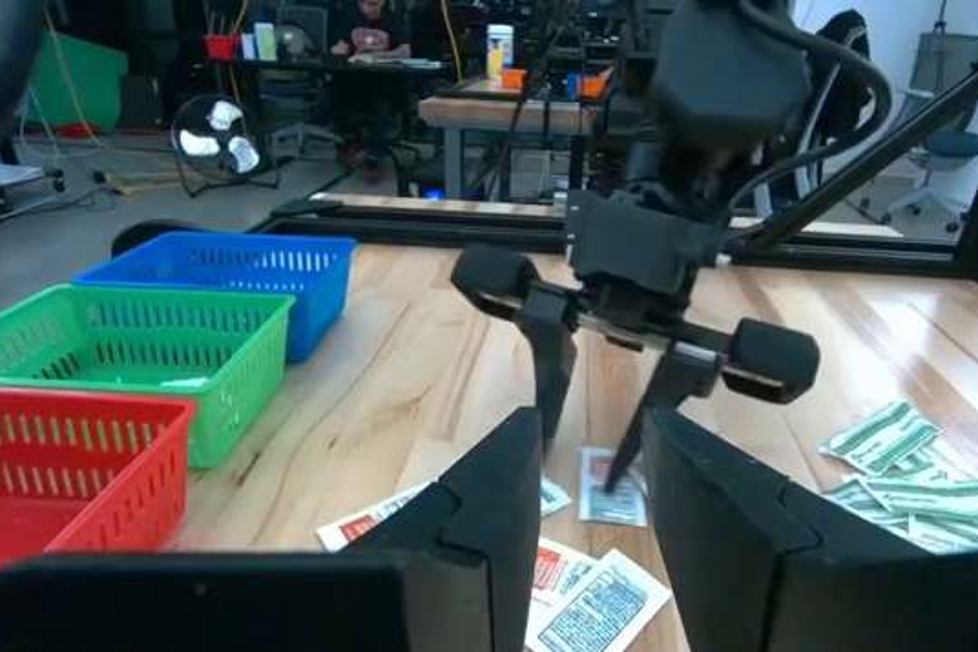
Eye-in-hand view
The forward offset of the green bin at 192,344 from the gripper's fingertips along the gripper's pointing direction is 252 mm.
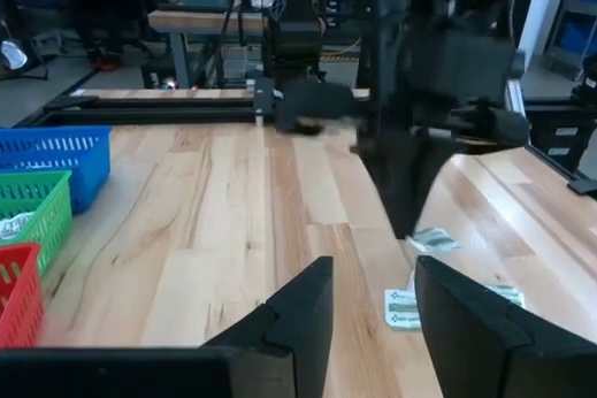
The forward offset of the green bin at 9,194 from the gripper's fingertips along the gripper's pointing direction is 227 mm.
